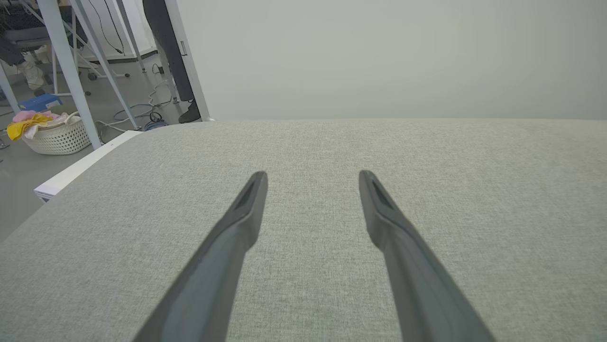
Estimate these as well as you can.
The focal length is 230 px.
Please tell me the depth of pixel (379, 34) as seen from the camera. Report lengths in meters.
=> 0.523 m
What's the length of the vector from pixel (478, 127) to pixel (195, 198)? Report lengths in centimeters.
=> 42.2 cm
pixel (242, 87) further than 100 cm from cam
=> No
